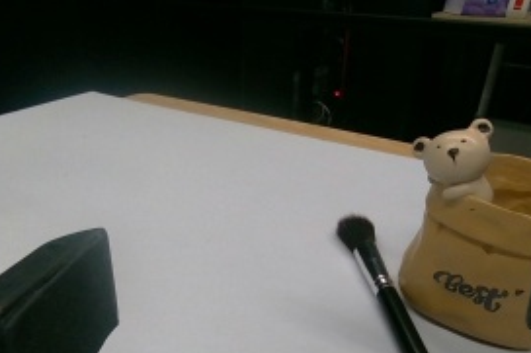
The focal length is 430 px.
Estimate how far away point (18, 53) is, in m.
1.184
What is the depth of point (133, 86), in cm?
153.4
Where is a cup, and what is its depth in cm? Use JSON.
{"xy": [500, 252], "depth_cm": 18.7}
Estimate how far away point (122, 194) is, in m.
0.363
